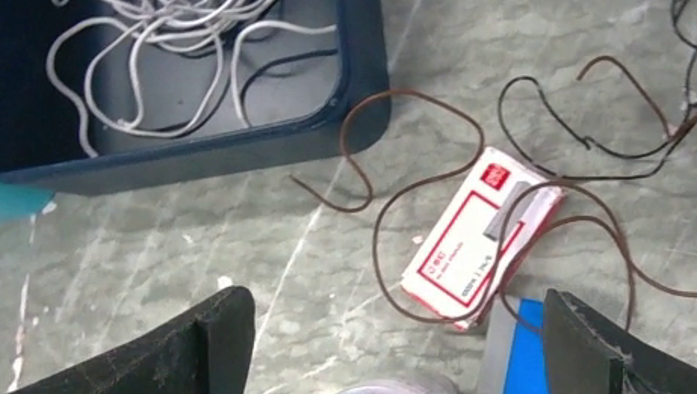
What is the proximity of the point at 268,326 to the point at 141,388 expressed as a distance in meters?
0.224

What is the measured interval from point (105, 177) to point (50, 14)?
11.7 cm

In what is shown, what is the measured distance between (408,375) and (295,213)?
3.65 inches

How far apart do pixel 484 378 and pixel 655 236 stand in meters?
0.093

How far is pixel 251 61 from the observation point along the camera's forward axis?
1.087ft

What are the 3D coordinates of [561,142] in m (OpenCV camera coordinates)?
(0.093, -0.024, 0.278)

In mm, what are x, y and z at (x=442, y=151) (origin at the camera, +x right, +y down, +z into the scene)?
(43, -20, 296)

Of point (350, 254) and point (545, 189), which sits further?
point (350, 254)

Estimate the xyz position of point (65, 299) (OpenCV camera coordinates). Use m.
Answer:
(-0.145, 0.054, 0.355)

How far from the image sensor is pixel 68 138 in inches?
14.16

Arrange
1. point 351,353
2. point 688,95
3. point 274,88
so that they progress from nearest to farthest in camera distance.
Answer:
point 688,95 → point 351,353 → point 274,88

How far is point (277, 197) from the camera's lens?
32.1 centimetres

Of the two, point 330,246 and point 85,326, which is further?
point 85,326

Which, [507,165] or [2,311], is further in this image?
[2,311]

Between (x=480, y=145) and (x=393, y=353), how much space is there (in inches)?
3.98

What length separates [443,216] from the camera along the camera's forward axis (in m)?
0.276

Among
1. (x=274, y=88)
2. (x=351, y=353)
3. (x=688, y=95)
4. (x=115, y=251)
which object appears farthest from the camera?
(x=115, y=251)

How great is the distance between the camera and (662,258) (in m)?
0.258

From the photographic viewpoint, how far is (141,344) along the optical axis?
0.364 feet

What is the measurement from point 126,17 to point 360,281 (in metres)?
0.190

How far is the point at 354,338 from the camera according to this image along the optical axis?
299 mm

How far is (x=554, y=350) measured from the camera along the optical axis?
0.422ft

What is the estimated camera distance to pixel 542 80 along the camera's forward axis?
28.5 cm
